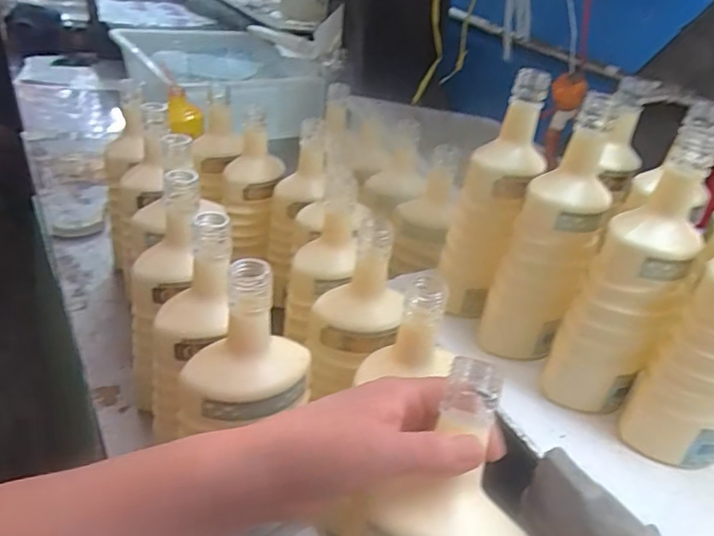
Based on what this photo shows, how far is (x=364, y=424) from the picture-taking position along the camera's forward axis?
11.36 inches

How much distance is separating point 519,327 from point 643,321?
4.86 inches

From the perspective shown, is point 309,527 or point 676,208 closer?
point 676,208

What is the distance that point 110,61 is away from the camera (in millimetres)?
1433

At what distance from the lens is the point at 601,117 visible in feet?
1.518

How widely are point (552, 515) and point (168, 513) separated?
279 millimetres

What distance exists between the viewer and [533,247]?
48.9 centimetres

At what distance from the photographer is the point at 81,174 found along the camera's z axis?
1010 mm

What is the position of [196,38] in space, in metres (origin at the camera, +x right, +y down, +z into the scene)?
(-0.392, -0.569, 1.384)

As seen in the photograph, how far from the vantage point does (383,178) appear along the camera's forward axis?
0.759 metres

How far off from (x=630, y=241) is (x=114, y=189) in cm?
61.1

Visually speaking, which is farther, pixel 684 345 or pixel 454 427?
pixel 684 345

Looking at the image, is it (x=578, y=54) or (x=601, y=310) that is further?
(x=578, y=54)

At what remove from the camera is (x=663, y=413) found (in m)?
0.439

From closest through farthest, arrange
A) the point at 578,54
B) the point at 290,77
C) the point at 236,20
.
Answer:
the point at 578,54, the point at 290,77, the point at 236,20

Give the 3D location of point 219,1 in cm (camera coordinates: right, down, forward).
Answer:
(-43.1, -84.8, 176.4)

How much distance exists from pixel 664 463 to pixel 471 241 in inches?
10.38

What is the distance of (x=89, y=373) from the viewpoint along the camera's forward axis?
2.070 feet

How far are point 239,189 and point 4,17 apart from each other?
3.633 ft

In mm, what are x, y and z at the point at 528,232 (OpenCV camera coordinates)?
(156, -32, 485)

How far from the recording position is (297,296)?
57.5cm

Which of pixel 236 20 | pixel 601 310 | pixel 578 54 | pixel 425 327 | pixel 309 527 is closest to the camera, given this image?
pixel 425 327

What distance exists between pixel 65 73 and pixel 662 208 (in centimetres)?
141.8
